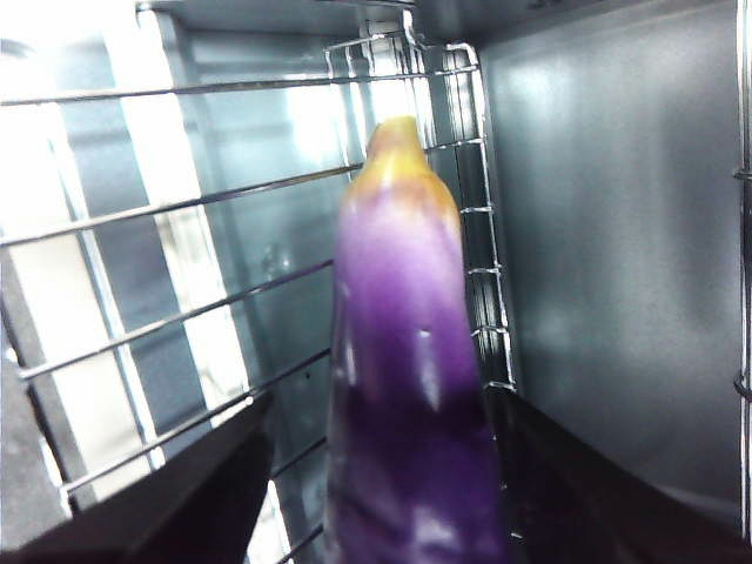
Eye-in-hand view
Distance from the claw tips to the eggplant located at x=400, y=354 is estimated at 22 mm.
